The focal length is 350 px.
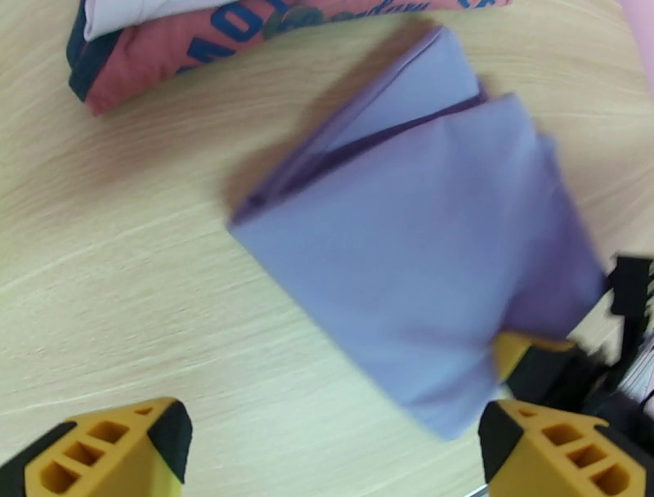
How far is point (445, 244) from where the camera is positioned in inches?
7.99

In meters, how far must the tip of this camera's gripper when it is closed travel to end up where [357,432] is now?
0.160

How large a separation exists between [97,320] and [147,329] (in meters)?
0.035

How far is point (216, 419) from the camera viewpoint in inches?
7.78

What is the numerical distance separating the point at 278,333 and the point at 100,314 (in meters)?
0.112

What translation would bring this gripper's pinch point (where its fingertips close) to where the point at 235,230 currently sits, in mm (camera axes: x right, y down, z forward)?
(-51, -61, 81)

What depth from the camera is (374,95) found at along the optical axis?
17.7 centimetres

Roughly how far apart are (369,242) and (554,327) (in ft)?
0.567

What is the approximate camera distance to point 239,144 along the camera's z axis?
173 millimetres

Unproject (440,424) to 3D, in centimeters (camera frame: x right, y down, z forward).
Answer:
(8.7, 13.4, 23.8)

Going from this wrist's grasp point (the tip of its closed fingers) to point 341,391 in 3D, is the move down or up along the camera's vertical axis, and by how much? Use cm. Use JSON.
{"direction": "down", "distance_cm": 4.1}

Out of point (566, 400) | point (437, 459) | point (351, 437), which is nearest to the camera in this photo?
point (566, 400)

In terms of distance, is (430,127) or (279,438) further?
(279,438)

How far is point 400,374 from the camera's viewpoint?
0.216 metres

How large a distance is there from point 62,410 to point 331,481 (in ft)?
0.719

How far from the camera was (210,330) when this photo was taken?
187mm

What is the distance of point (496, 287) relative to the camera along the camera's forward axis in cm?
22.4

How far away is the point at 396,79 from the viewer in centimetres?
17.8

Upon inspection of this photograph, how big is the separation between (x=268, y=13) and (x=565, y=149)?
25.6cm

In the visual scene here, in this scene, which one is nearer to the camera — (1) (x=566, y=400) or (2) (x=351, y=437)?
(1) (x=566, y=400)

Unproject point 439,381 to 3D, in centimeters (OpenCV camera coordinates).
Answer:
(7.8, 9.0, 22.6)

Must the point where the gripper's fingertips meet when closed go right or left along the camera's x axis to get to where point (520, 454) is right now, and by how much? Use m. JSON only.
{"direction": "right", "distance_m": 0.045}

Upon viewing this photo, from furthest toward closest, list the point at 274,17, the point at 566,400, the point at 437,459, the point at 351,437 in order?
the point at 437,459, the point at 351,437, the point at 566,400, the point at 274,17

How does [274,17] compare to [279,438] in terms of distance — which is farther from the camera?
[279,438]

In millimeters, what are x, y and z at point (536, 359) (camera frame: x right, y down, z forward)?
(141, 71, 194)

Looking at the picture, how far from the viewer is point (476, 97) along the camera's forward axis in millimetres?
196

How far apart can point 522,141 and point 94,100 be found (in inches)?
10.71
